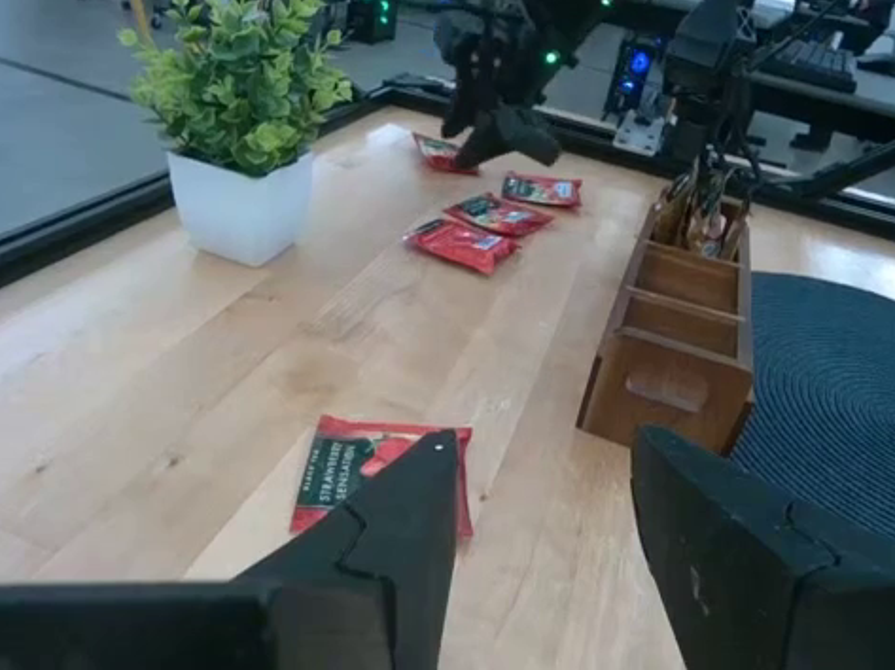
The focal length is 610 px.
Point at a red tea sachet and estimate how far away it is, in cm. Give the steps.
Position in the image: (451, 241)
Opposite edges: (420, 227), (504, 258)
Size in the image = √((504 - 420)² + (258 - 227)²) = 90 px
True size ≈ 7.3 cm
Depth = focal length × true size / size in the image = 610 × 7.3 / 90 = 49.5 cm
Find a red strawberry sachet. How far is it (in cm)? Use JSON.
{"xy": [443, 158], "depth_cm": 62.7}
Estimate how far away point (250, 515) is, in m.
0.260
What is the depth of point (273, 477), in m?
0.278
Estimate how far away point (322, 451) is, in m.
0.289
